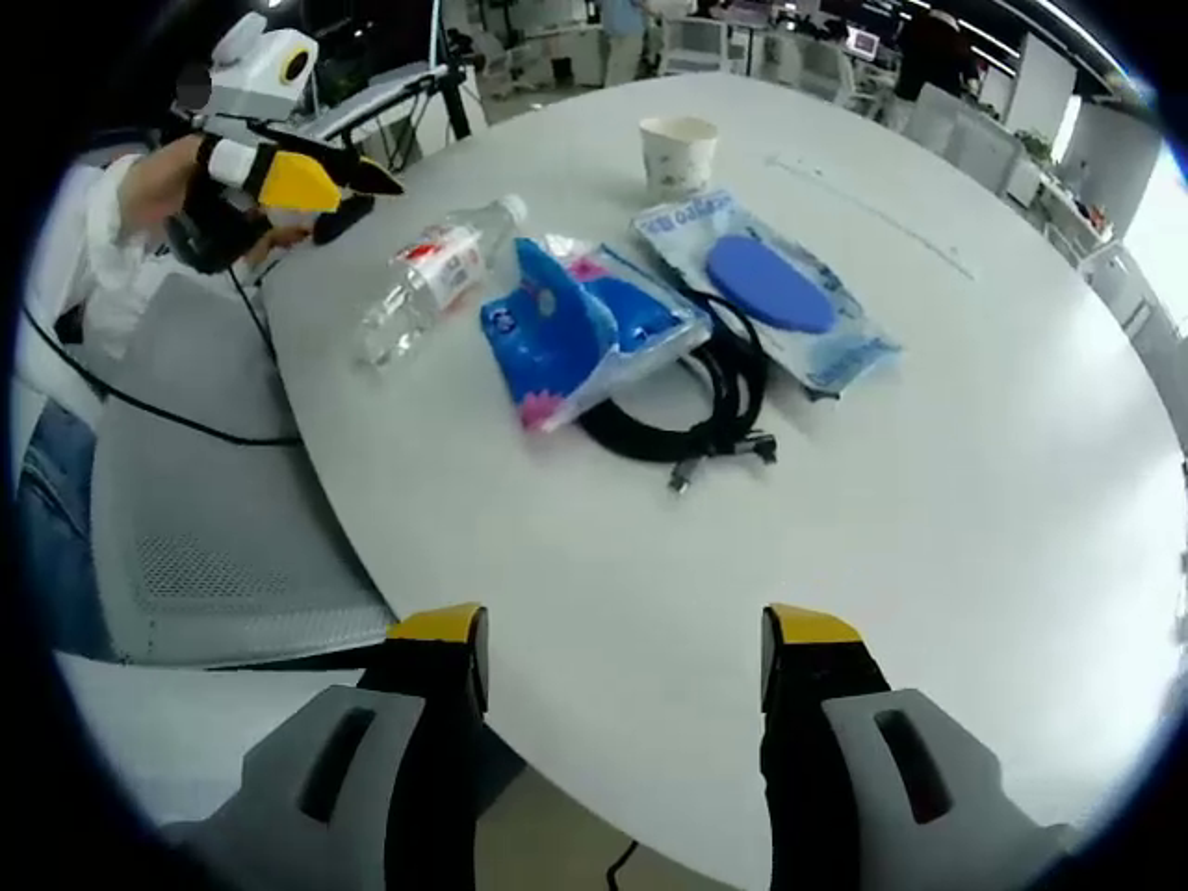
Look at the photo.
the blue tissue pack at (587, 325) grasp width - 11.0 cm.
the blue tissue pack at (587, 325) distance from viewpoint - 20.0 cm.
